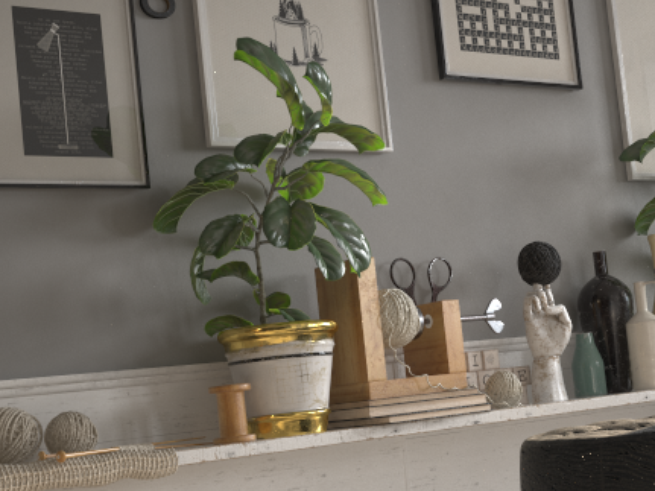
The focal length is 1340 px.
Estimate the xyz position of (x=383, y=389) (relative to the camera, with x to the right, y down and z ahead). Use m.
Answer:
(0.15, 0.37, 3.49)

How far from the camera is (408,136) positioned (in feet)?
13.1

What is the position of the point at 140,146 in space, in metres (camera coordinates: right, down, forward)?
(-0.46, -0.25, 3.50)

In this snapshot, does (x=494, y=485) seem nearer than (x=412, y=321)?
No

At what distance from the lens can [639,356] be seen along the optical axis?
13.1 feet

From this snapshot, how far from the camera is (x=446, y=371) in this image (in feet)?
11.9

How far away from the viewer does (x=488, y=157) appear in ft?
13.6

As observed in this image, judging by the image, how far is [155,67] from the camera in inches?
141

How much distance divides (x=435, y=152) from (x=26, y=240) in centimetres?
128

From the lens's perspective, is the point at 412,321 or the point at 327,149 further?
the point at 327,149

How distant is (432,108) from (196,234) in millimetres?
897

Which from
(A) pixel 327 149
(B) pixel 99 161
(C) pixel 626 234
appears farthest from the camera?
(C) pixel 626 234

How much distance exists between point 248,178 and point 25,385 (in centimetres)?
83

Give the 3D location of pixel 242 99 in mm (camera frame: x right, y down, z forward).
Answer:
(-222, -390, 3680)

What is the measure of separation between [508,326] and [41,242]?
4.78 ft

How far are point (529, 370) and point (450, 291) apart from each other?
1.09 feet

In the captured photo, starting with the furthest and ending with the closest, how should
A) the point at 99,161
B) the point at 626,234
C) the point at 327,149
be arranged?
1. the point at 626,234
2. the point at 327,149
3. the point at 99,161

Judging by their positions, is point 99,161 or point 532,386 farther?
point 532,386

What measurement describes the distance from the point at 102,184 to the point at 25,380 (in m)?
0.52

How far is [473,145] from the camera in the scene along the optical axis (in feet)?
13.5

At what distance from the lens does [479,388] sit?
3.87 metres

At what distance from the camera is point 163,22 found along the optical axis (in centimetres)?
362

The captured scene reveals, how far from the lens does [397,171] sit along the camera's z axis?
3.95m
